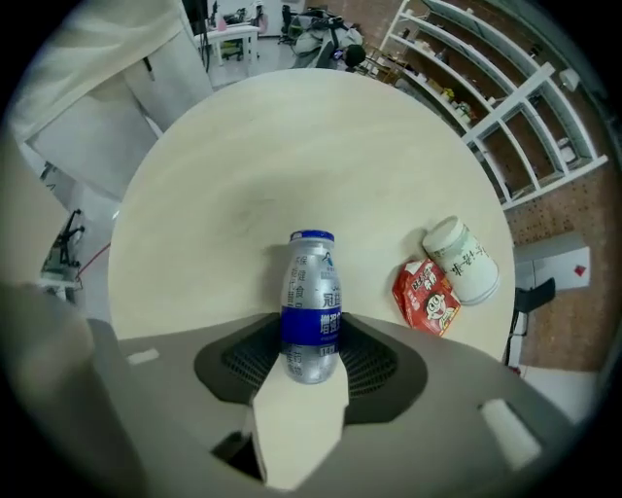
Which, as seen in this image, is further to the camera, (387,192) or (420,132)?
(420,132)

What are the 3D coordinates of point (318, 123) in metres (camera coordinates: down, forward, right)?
(-0.187, 0.189, 0.011)

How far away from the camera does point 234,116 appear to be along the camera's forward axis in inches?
6.87

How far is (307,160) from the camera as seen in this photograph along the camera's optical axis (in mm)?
175

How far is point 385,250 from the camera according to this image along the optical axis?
16.7 cm

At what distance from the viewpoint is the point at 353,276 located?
157mm

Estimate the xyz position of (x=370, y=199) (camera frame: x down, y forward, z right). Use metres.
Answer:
(-0.056, 0.175, 0.075)

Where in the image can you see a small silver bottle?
(312, 302)

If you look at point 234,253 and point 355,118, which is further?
point 355,118

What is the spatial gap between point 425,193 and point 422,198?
0.59 inches

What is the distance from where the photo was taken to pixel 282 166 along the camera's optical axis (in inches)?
6.65

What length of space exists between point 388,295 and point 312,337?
0.338ft

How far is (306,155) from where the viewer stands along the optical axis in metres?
0.176

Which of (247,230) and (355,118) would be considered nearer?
(247,230)

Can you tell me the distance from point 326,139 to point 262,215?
142 millimetres

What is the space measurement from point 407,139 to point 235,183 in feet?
0.978

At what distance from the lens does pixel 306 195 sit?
16.6 centimetres

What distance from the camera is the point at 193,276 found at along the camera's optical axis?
13.5cm
